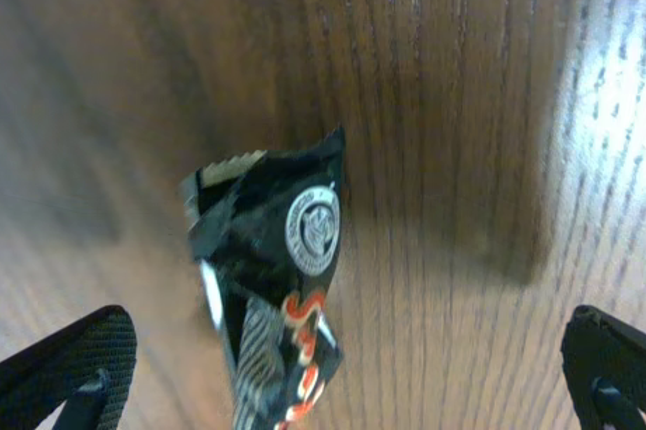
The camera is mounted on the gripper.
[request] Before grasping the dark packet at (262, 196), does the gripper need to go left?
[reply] Yep
